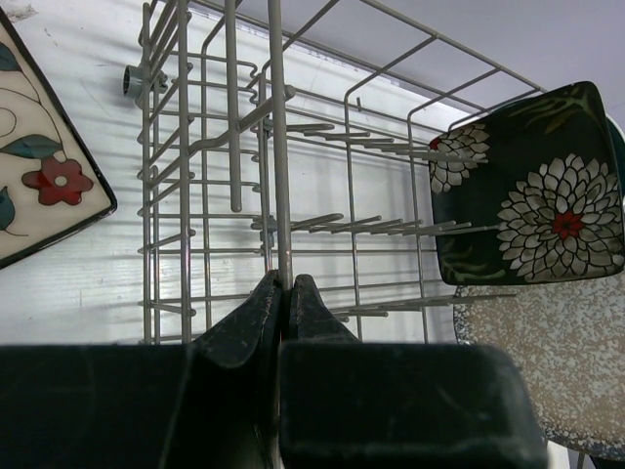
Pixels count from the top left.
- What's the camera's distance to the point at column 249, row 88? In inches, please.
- 15.1 inches
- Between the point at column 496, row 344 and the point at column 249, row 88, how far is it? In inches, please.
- 16.7 inches
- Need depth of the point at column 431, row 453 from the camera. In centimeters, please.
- 2.9 centimeters
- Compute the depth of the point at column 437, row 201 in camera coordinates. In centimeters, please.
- 49.0 centimeters
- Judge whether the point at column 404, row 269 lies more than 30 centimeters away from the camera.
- yes
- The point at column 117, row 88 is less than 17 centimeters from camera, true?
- no
